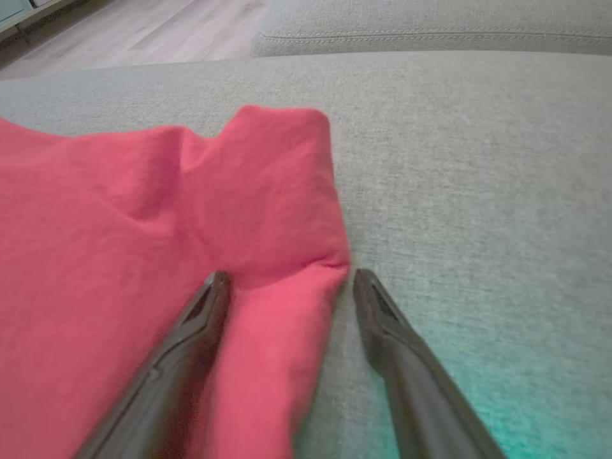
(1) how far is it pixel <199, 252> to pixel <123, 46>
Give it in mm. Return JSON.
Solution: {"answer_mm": 1874}
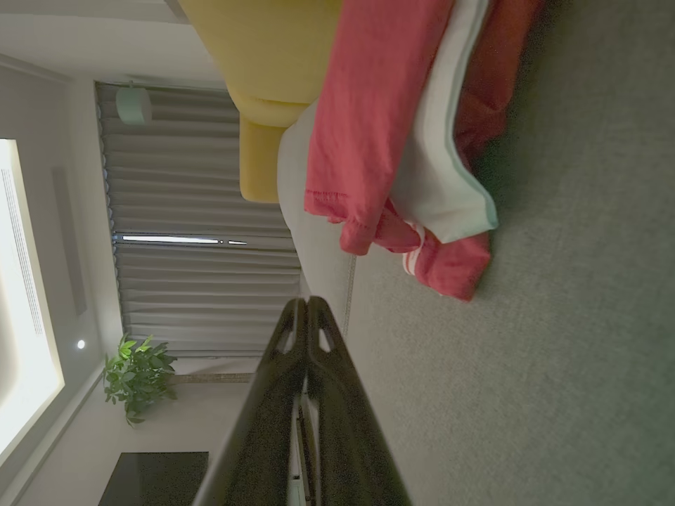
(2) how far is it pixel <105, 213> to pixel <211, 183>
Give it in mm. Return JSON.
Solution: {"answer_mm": 1135}
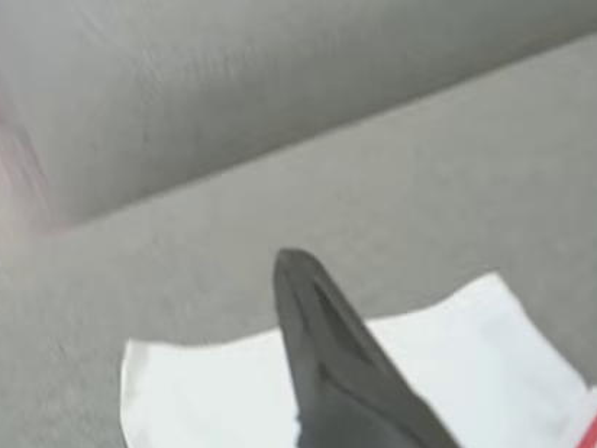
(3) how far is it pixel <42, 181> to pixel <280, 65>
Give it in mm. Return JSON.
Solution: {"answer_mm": 468}
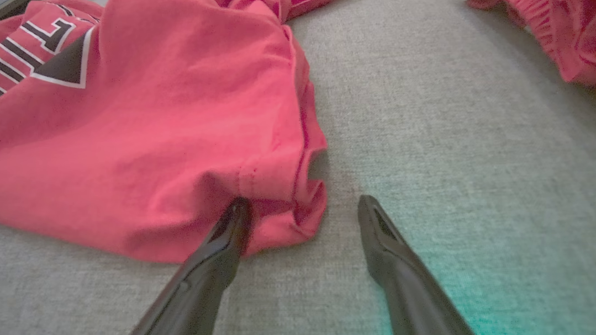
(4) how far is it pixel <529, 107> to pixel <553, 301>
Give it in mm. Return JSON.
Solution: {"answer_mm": 84}
